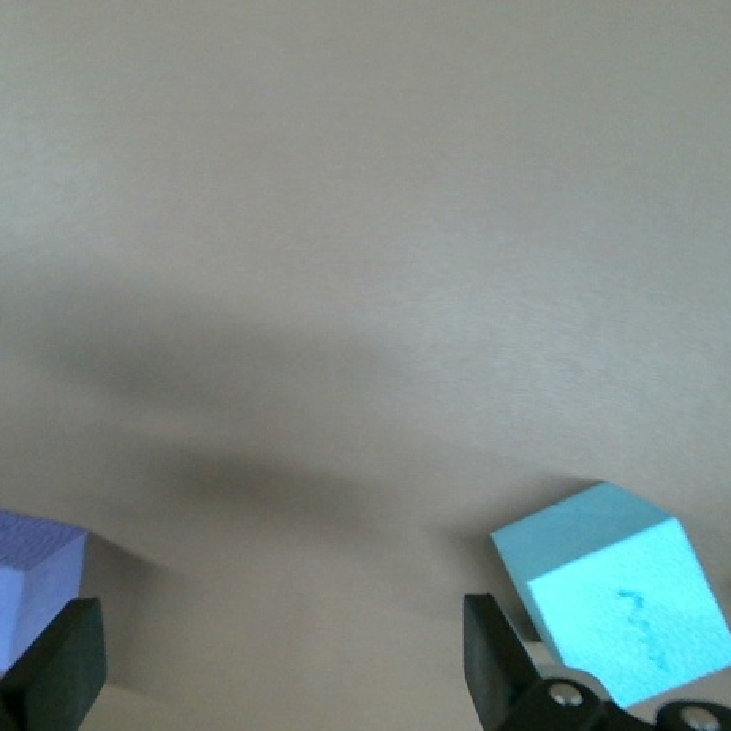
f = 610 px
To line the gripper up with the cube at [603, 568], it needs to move 11.3 cm right.
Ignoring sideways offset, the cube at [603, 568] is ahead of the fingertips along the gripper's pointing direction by 5.5 cm.
